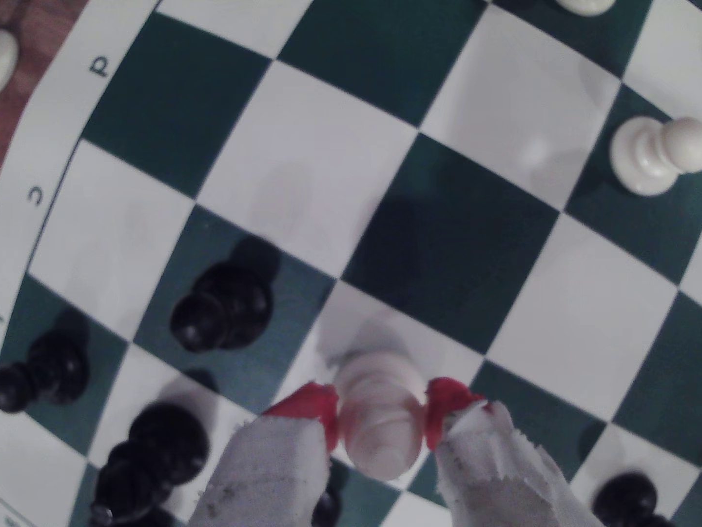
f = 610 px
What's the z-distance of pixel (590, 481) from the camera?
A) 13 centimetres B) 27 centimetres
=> A) 13 centimetres
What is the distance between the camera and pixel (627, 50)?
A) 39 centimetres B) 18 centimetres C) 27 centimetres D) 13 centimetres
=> D) 13 centimetres
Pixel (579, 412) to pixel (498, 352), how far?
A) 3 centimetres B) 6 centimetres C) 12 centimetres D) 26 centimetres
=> A) 3 centimetres
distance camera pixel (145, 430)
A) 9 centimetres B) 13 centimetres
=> B) 13 centimetres
